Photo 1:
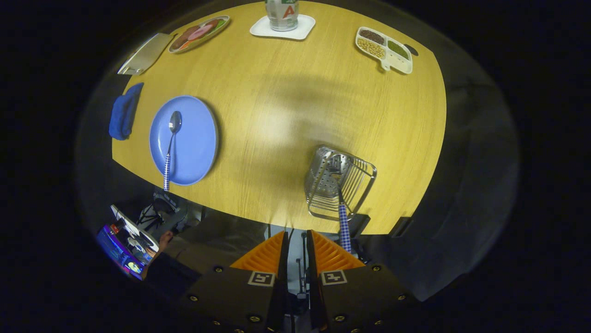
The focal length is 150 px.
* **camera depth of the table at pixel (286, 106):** 26 centimeters.
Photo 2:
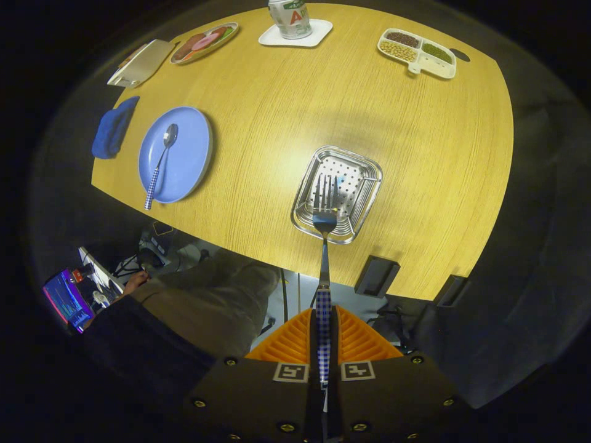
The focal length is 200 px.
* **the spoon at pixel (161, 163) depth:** 34 centimeters.
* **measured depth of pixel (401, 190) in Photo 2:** 28 centimeters.
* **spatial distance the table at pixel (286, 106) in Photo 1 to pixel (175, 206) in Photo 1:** 104 centimeters.
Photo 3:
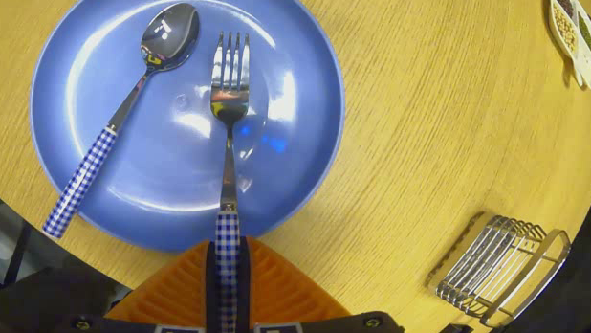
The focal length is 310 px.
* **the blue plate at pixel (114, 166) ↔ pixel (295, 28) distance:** 17 centimeters.
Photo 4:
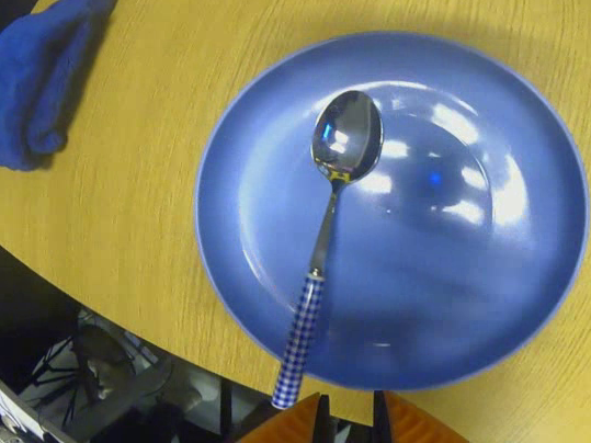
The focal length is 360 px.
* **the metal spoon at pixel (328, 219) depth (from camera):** 20 centimeters.
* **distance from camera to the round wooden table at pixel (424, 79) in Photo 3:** 24 centimeters.
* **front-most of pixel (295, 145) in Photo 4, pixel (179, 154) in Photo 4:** Pixel (295, 145) in Photo 4.
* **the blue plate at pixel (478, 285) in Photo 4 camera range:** 18 centimeters.
